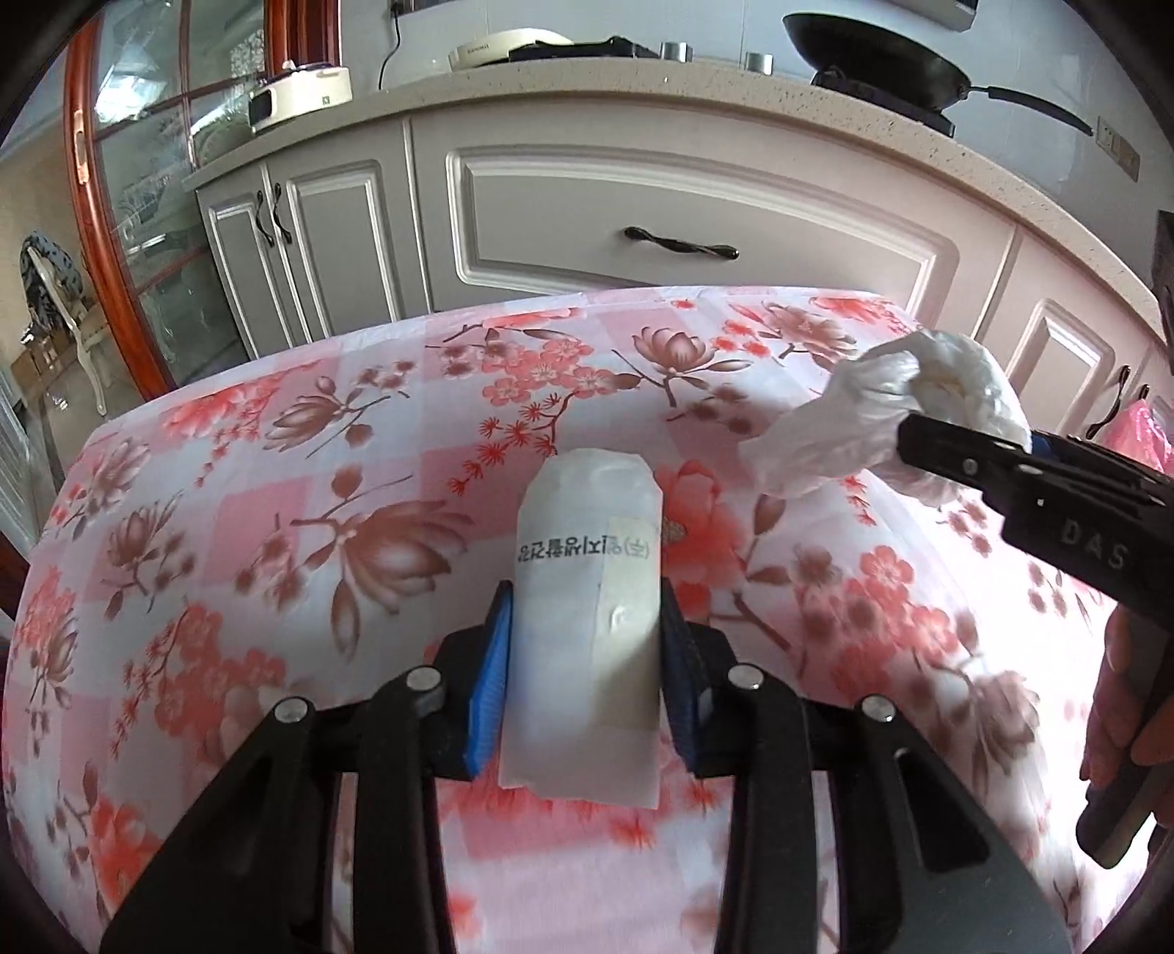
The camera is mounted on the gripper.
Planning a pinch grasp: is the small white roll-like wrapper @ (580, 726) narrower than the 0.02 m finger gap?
No
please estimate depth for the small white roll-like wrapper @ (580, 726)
8.8 cm
